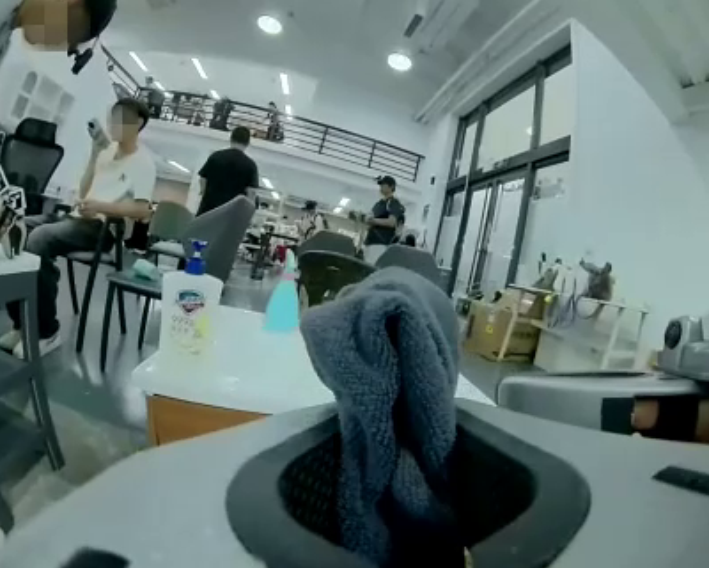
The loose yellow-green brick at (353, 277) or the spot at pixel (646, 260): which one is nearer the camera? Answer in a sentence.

I can't see the loose yellow-green brick here.

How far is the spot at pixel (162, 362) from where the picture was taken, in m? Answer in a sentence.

I'd estimate 0.38 metres.

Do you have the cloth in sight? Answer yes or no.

yes

